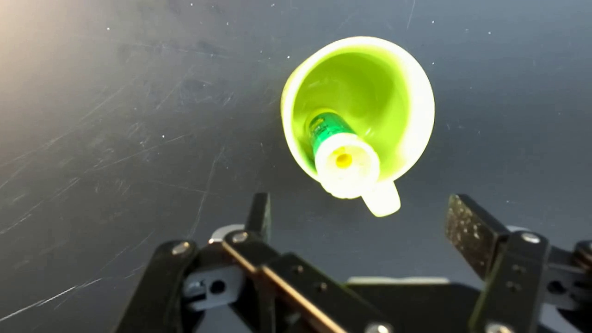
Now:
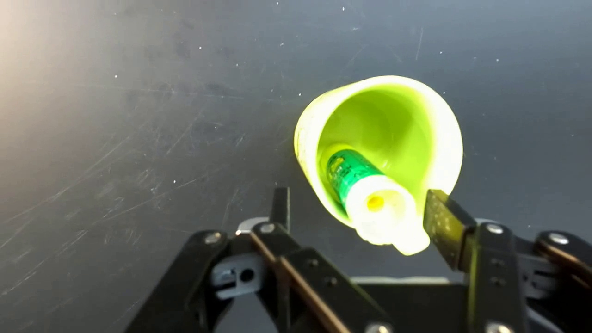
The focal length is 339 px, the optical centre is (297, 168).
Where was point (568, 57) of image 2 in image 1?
[563, 34]
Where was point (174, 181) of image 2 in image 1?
[162, 136]
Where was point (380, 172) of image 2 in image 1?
[353, 132]
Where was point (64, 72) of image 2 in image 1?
[58, 21]
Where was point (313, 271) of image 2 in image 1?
on the gripper
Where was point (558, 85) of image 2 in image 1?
[549, 62]
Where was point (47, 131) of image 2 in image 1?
[42, 79]
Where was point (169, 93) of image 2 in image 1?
[159, 48]
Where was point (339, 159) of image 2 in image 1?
[320, 119]
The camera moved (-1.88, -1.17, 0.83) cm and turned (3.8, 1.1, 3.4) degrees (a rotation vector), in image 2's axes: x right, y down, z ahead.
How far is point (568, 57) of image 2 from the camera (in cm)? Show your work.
Same point in image 1: (563, 34)
Lens distortion: small
With the camera's turn undone = (563, 34) rotated by (-3.8, -1.1, -3.4) degrees = (539, 46)
Shift in x = 539 - 568 = -29 px
Pixels from centre = 539 - 297 = 242 px
Depth = (focal length * move right - pixels from centre * move ahead) / shift = (339 * (-1.88) - 242 * 0.83) / (-29) = (-637.32 - 200.86) / (-29) = -838.18 / (-29) = 28.9 cm
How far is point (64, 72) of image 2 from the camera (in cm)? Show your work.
Same point in image 1: (58, 21)
Lens distortion: small
With the camera's turn undone = (58, 21) rotated by (-3.8, -1.1, -3.4) degrees = (47, 59)
Shift in x = 47 - 64 = -17 px
Pixels from centre = 47 - 297 = -250 px
Depth = (focal length * move right - pixels from centre * move ahead) / shift = (339 * (-1.88) - (-250) * 0.83) / (-17) = (-637.32 - (-207.5)) / (-17) = -429.82 / (-17) = 25.3 cm
